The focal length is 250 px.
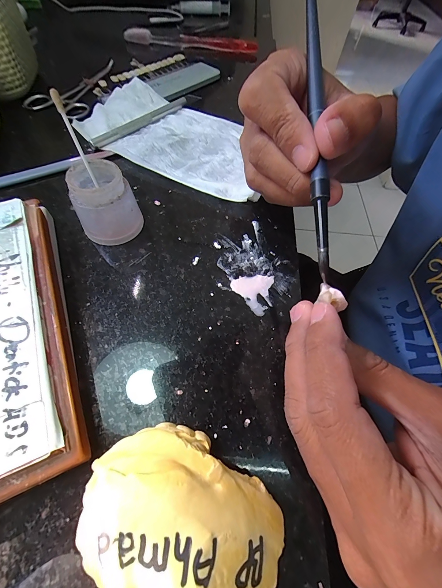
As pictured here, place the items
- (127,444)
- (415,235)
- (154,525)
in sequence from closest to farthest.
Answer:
1. (154,525)
2. (127,444)
3. (415,235)

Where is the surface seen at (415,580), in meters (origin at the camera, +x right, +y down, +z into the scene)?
(0.051, 0.075, 0.064)

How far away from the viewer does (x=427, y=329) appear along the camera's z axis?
226mm

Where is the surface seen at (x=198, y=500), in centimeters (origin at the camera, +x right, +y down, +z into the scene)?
(-0.7, 6.4, 7.6)

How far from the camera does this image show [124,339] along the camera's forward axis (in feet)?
0.442

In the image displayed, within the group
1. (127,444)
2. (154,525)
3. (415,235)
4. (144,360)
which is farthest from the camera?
(415,235)

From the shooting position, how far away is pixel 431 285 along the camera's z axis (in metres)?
0.222

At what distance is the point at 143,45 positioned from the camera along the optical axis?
355 millimetres

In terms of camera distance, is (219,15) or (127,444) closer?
(127,444)

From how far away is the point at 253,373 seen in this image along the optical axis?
0.129 meters

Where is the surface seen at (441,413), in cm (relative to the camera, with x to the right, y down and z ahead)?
(8.2, 4.4, 9.1)

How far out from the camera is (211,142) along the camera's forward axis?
9.13 inches

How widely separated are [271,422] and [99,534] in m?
0.076

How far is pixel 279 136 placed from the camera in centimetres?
11.9

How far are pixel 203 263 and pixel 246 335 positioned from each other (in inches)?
2.23

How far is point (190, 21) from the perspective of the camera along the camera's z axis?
478mm

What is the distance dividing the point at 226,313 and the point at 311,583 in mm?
115

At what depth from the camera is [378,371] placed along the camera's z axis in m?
0.102

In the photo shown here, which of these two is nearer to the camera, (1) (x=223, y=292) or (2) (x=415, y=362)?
(1) (x=223, y=292)

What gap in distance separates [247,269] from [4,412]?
0.137 metres

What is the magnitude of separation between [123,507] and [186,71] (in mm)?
402

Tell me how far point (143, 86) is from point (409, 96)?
11.25 inches

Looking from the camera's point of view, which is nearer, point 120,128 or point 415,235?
point 120,128
